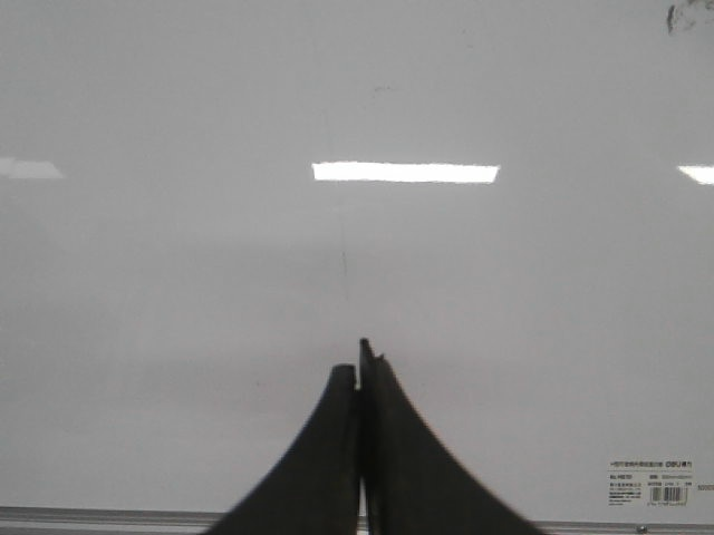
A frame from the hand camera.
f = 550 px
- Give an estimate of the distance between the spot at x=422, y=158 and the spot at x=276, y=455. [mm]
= 194
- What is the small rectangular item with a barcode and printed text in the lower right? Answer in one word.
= Label
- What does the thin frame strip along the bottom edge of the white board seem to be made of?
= Silvery metal, likely aluminium
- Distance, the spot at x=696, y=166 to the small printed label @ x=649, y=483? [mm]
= 185
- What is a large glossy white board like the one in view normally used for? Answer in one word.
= Writing
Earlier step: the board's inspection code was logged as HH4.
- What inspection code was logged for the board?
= The inspection code logged for the board was HH4.
